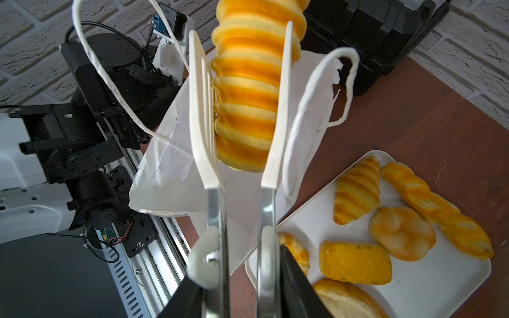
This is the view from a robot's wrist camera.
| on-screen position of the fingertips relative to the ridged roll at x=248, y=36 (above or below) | Below |
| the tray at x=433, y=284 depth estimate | 13 in |
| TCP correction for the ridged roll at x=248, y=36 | 0 in to the right, then 4 in up |
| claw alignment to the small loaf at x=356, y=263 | 7 in to the right, then 8 in down |
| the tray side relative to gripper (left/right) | Right |
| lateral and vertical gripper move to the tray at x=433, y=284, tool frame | 13 in to the right, then 10 in down |
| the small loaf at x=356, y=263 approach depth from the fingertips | 5 in |
